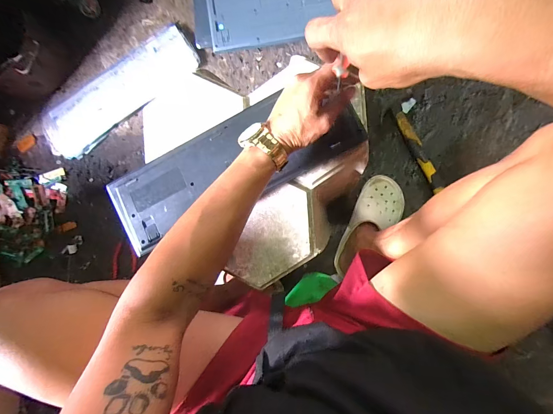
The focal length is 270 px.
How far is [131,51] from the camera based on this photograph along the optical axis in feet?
2.377

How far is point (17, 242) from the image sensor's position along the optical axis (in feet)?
2.313

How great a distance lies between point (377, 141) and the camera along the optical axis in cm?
67.3

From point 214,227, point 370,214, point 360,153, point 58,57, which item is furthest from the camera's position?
point 58,57

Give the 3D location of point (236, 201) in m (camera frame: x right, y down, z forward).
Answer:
(-0.047, -0.007, 0.324)

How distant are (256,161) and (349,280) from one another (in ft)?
0.915

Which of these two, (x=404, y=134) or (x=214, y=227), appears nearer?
(x=214, y=227)

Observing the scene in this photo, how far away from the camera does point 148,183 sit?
1.535 ft

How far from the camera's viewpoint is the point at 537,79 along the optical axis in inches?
5.54

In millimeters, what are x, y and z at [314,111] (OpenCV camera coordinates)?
(46, -115, 330)

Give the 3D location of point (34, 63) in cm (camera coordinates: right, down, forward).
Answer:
(-57.7, -34.3, 65.2)

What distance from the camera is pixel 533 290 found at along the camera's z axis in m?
0.270

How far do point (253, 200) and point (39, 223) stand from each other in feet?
2.295

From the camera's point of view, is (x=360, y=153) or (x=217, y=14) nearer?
(x=360, y=153)

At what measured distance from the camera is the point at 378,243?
1.739 feet

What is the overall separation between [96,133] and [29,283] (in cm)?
49.9

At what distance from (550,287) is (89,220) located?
0.901m

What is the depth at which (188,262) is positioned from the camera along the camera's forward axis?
288 millimetres

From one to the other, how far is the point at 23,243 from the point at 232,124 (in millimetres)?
678

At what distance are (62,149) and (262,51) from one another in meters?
0.593

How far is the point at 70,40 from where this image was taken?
0.699 m

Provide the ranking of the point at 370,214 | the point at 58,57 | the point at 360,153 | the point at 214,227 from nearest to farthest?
1. the point at 214,227
2. the point at 360,153
3. the point at 370,214
4. the point at 58,57

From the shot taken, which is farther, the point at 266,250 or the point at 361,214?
the point at 361,214
